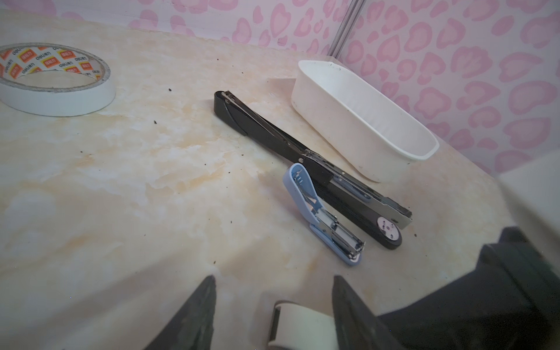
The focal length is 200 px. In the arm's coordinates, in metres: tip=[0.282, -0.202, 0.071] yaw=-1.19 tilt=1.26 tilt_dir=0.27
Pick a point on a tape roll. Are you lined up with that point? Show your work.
Tape roll: at (54, 100)
Spot straight below the gripper: (240, 318)
Offset right in the picture ≈ -0.194 m
Offset up in the picture ≈ 0.145 m
Picture right, in the arm's axes = (cos(yaw), sin(yaw)) = (cos(-1.19), sin(-1.19)) = (0.372, -0.928)
Picture up, in the arm's axes = (-sin(yaw), cos(yaw)) = (0.928, 0.372)
Move = offset right × picture right + offset up × picture up = -0.194 × (0.372, -0.928) + 0.145 × (0.928, 0.372) = (0.062, 0.234) m
Target = tip + move = (0.282, -0.202) + (0.062, 0.234) = (0.344, 0.032) m
Distance to move = √(0.062² + 0.234²) = 0.242 m
Lined up (within 0.02 m)? 0.242 ≥ 0.02, so no
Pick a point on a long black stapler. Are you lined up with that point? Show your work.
Long black stapler: at (273, 133)
Spot straight below the gripper: (240, 318)
Offset right in the picture ≈ 0.016 m
Offset up in the picture ≈ 0.178 m
Picture right, in the arm's axes = (cos(yaw), sin(yaw)) = (cos(-1.19), sin(-1.19)) = (0.372, -0.928)
Picture up, in the arm's axes = (-sin(yaw), cos(yaw)) = (0.928, 0.372)
Move = offset right × picture right + offset up × picture up = 0.016 × (0.372, -0.928) + 0.178 × (0.928, 0.372) = (0.171, 0.051) m
Target = tip + move = (0.282, -0.202) + (0.171, 0.051) = (0.453, -0.151) m
Distance to move = √(0.171² + 0.051²) = 0.178 m
Lined up (within 0.02 m)? 0.178 ≥ 0.02, so no
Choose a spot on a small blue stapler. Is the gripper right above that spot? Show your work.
Small blue stapler: at (321, 212)
Spot straight below the gripper: (240, 318)
Offset right in the picture ≈ 0.073 m
Offset up in the picture ≈ 0.088 m
Picture right, in the arm's axes = (cos(yaw), sin(yaw)) = (cos(-1.19), sin(-1.19)) = (0.372, -0.928)
Picture up, in the arm's axes = (-sin(yaw), cos(yaw)) = (0.928, 0.372)
Move = offset right × picture right + offset up × picture up = 0.073 × (0.372, -0.928) + 0.088 × (0.928, 0.372) = (0.109, -0.035) m
Target = tip + move = (0.282, -0.202) + (0.109, -0.035) = (0.391, -0.237) m
Distance to move = √(0.109² + (-0.035)²) = 0.114 m
Lined up (within 0.02 m)? 0.114 ≥ 0.02, so no
